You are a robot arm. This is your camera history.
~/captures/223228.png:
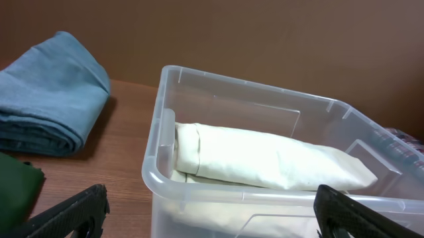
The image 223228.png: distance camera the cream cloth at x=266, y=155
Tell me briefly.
Estimated at 32.2 centimetres.
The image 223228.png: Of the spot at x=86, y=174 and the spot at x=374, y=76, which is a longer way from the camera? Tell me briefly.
The spot at x=374, y=76 is deeper.
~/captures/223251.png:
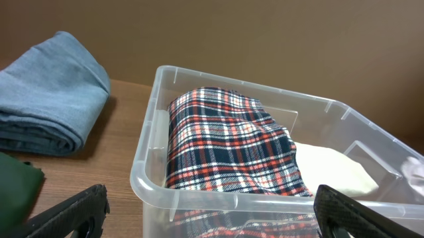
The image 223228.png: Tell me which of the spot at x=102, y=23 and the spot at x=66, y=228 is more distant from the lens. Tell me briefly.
That would be the spot at x=102, y=23.
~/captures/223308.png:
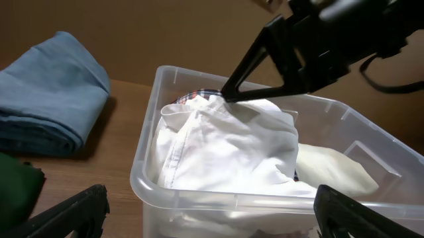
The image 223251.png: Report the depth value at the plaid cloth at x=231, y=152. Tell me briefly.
25.9 centimetres or so.
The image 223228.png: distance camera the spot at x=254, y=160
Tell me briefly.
About 30.8 centimetres.
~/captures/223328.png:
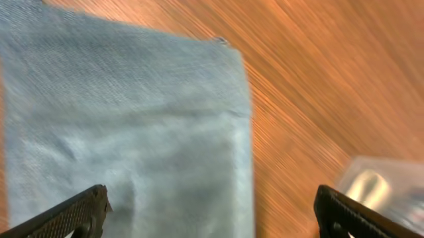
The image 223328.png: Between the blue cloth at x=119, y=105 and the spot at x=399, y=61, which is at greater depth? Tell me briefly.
The farther one is the spot at x=399, y=61.
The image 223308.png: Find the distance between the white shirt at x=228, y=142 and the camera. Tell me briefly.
I'd say 21.6 centimetres.
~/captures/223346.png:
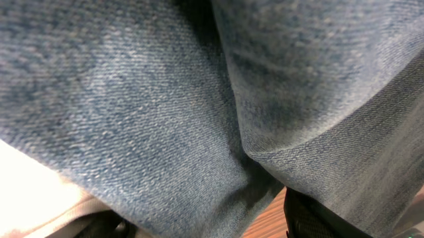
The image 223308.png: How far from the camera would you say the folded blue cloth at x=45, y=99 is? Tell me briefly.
Its depth is about 32.5 centimetres.
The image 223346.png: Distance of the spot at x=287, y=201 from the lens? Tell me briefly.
I'd estimate 9.2 centimetres.
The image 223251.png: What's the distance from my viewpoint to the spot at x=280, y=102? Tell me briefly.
I'd estimate 42.4 centimetres.
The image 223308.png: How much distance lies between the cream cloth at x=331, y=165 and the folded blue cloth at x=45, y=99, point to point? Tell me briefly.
Around 46.9 centimetres, point to point.
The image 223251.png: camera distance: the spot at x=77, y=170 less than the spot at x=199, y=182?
no
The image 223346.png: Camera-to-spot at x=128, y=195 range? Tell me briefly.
The depth is 6.3 centimetres.
